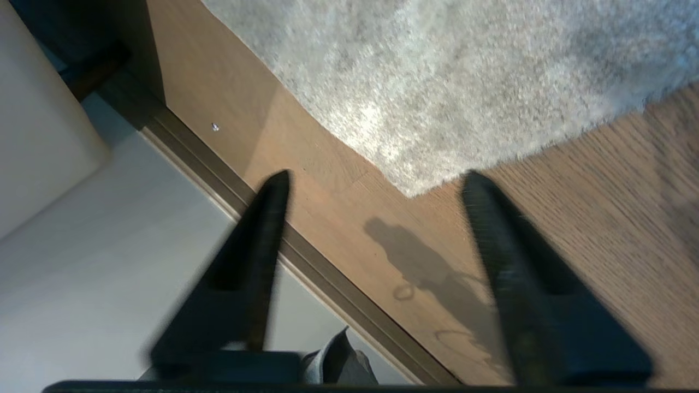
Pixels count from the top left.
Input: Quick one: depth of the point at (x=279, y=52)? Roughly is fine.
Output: 350 mm
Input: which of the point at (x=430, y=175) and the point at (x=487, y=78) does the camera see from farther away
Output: the point at (x=430, y=175)
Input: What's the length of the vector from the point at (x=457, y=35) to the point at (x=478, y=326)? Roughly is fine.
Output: 461 mm
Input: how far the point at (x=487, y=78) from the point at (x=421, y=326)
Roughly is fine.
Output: 588 mm
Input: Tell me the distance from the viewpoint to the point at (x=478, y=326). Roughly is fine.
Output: 542 mm
